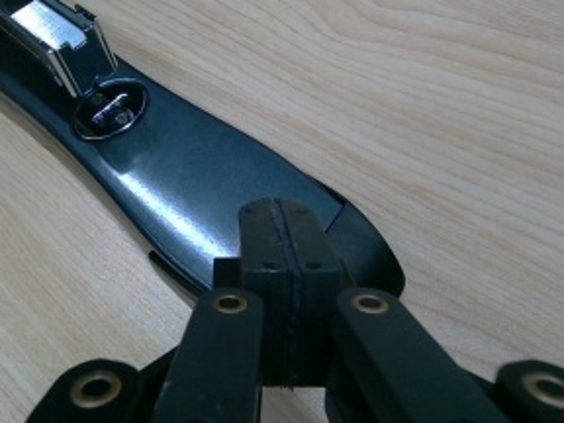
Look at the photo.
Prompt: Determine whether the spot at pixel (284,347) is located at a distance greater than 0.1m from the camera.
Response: no

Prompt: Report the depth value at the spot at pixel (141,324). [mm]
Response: 122mm

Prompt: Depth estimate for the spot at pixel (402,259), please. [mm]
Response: 132mm

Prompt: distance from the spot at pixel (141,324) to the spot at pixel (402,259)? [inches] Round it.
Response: 3in

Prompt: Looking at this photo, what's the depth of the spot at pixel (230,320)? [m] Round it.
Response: 0.06m

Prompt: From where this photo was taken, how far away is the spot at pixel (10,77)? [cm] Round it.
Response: 15cm

